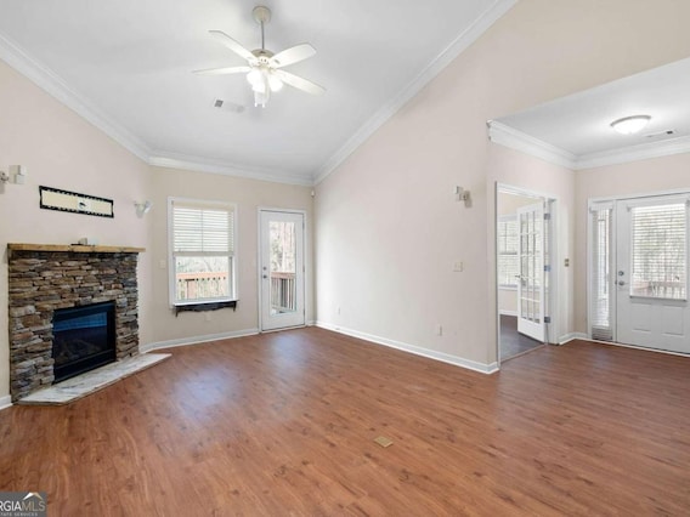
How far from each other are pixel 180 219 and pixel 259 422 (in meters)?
3.84

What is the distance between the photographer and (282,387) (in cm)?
370

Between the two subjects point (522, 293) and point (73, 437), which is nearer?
point (73, 437)

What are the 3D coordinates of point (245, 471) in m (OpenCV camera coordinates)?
(-0.62, 1.34, 2.27)

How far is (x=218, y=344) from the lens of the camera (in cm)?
561

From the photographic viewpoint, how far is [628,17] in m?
2.81

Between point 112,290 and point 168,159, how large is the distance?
2.11 metres

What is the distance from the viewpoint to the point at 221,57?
3758mm

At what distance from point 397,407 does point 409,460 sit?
84 cm

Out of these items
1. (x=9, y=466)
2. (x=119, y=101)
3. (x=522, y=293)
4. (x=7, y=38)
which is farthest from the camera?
(x=522, y=293)

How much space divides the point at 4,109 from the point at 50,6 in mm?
997

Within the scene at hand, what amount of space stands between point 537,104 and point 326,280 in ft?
14.4

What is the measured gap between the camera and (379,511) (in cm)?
187

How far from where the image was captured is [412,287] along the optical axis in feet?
15.9

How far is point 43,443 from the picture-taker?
2666 millimetres

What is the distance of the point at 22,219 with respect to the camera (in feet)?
11.4

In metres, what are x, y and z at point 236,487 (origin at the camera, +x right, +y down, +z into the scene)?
(-0.63, 1.34, 2.12)

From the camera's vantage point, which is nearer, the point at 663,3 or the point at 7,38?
the point at 663,3

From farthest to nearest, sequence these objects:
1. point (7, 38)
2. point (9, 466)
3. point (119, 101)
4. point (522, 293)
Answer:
point (522, 293) > point (119, 101) > point (7, 38) > point (9, 466)

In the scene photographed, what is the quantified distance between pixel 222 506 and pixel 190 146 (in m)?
4.84

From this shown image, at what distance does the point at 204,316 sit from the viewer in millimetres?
5807

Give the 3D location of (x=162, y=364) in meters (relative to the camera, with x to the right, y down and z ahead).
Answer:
(-2.30, 1.34, 4.62)

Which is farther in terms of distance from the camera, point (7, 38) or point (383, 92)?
point (383, 92)
